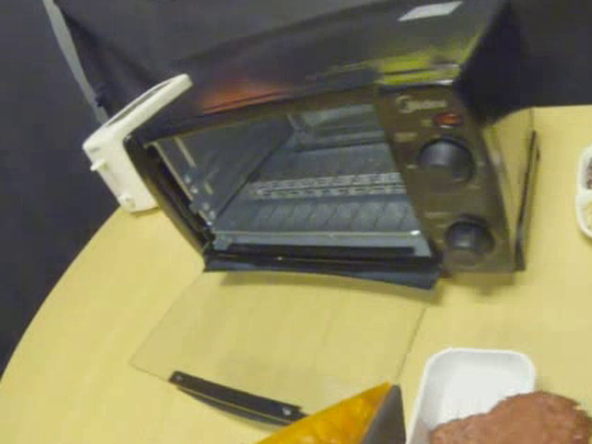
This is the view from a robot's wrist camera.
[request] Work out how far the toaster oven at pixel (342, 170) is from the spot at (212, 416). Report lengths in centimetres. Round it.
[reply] 33
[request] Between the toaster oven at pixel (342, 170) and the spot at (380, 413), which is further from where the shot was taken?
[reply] toaster oven at pixel (342, 170)
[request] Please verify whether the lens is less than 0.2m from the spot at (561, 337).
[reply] no
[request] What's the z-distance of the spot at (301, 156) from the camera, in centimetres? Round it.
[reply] 59
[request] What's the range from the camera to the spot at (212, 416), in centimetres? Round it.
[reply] 37
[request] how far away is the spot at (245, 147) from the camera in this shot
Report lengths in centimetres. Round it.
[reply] 55
